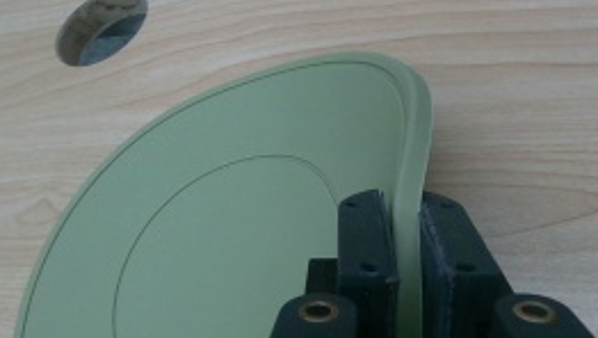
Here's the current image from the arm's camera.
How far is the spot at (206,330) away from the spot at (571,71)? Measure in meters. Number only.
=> 0.138
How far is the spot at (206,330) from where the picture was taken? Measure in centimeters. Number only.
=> 14.0
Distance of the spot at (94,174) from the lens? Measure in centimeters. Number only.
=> 19.4
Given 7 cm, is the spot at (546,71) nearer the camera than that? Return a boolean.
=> False
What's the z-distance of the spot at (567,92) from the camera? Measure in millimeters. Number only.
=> 150
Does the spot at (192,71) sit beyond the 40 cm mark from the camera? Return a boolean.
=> False
